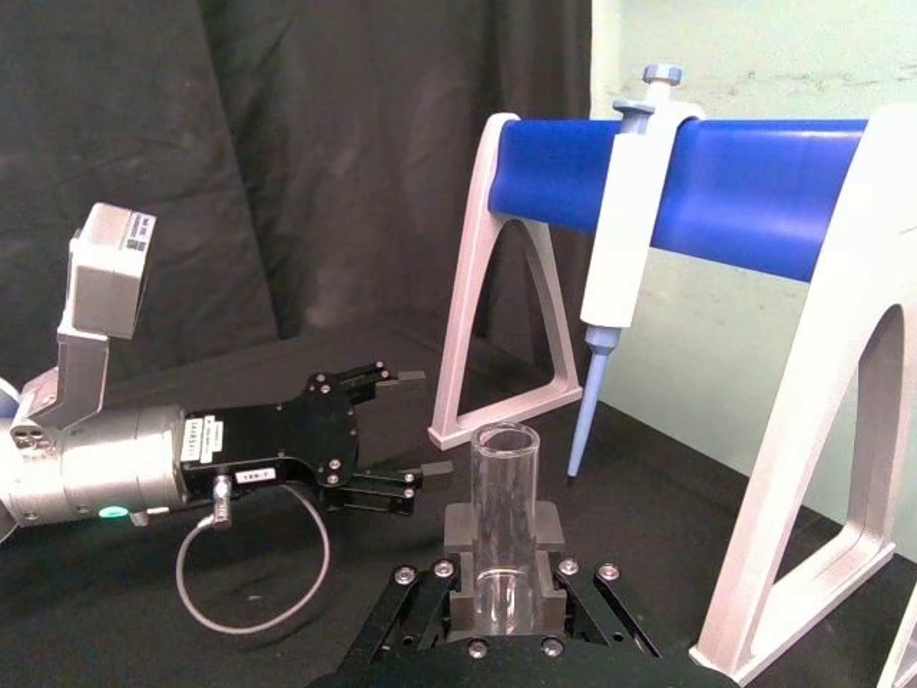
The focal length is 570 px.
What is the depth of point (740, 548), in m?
0.276
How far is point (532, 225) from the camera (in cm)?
47.9
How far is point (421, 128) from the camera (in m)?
0.750
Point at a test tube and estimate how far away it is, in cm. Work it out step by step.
Location: (505, 533)
Edge pixels: (476, 528), (535, 528)
Size in the image = 535 - 476 = 59 px
Physical size ≈ 1.5 cm
Depth = focal length × physical size / size in the image = 570 × 1.5 / 59 = 14.5 cm
